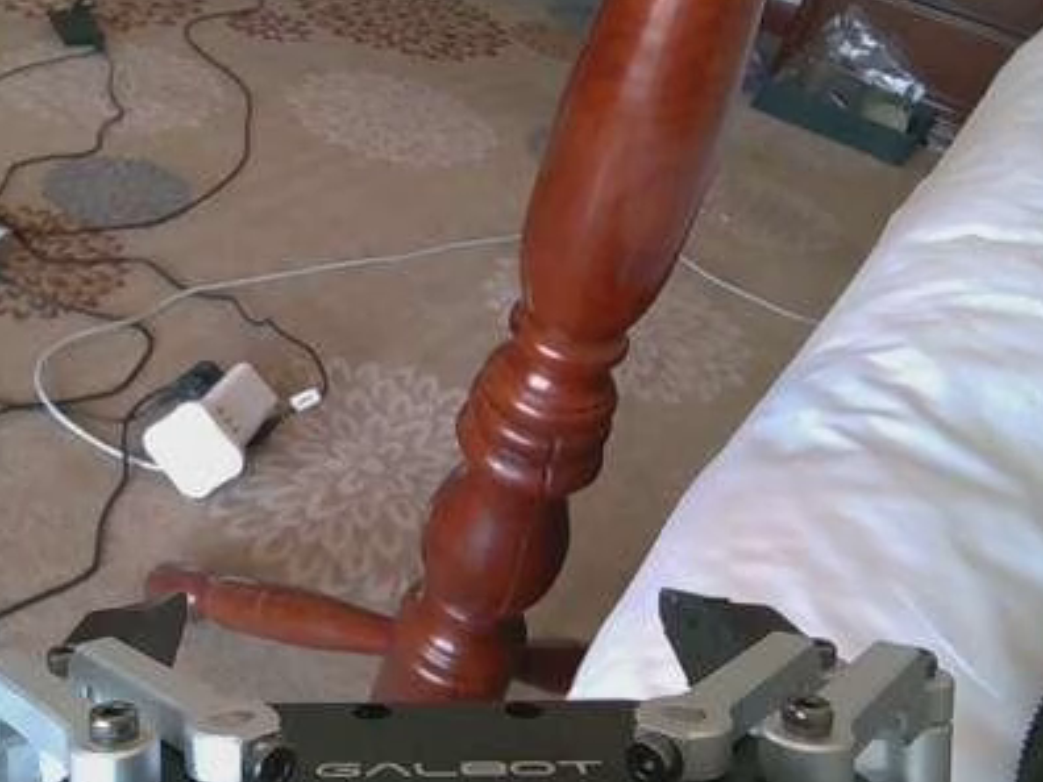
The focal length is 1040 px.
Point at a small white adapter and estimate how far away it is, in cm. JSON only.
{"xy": [198, 441], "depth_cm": 119.5}
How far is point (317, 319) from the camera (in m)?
1.577
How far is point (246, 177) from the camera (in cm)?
188.2
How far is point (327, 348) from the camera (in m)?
1.520
